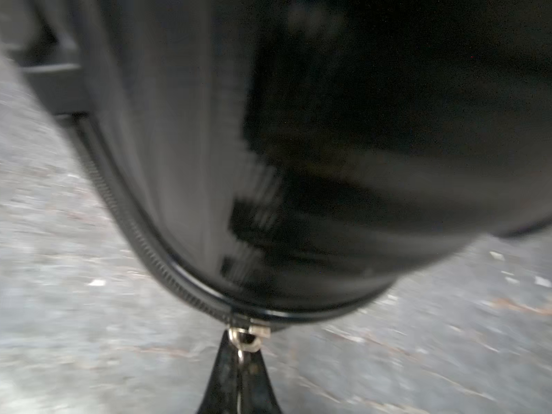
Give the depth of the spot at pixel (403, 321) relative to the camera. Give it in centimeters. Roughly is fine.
I'd say 21 cm.
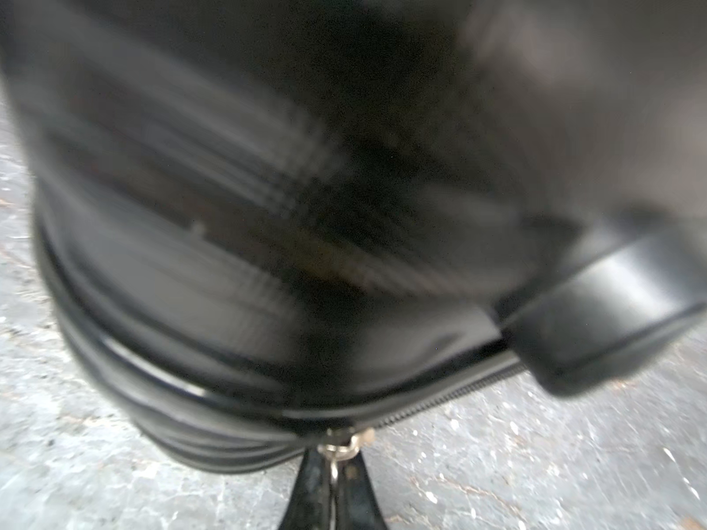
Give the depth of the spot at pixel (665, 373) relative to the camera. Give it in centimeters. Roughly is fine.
I'd say 33 cm.
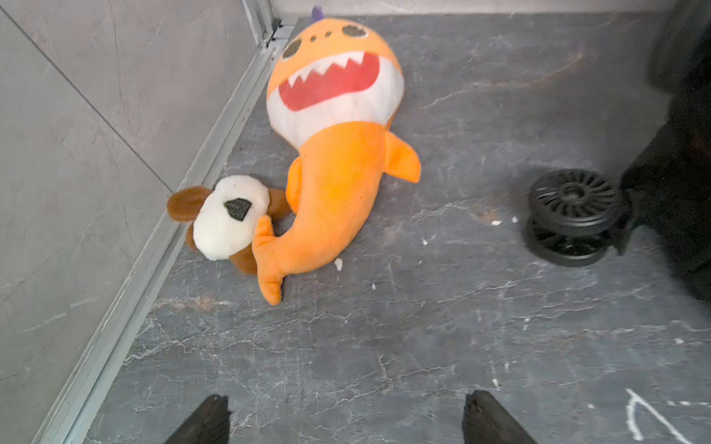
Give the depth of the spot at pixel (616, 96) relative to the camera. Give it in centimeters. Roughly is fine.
I'd say 32 cm.
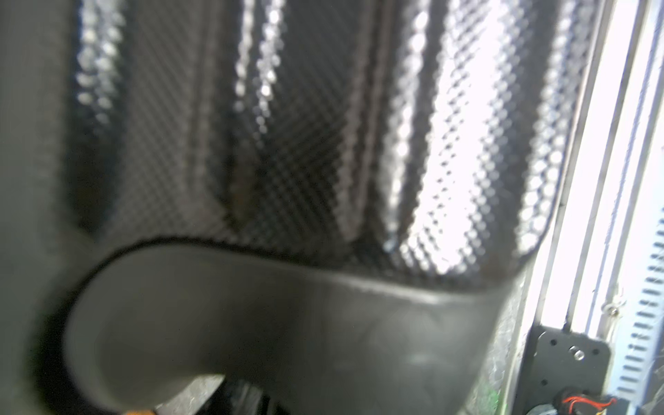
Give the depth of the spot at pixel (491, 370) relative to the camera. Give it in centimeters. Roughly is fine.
I'd say 25 cm.
